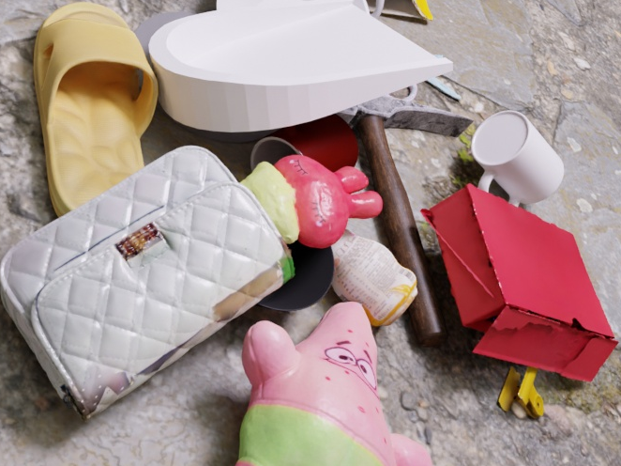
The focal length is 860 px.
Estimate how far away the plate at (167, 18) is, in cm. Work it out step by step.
Opposite edges: (152, 15), (239, 143)
True size ≈ 16.1 cm
Size in the image = √((239 - 152)² + (143 - 15)²) = 155 px
Distance = focal length × true size / size in the image = 860 × 16.1 / 155 = 89.3 cm
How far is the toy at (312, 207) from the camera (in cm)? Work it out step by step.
Opposite edges: (265, 162), (327, 248)
True size ≈ 9.3 cm
Size in the image = √((327 - 265)² + (248 - 162)²) = 106 px
Distance = focal length × true size / size in the image = 860 × 9.3 / 106 = 75.5 cm
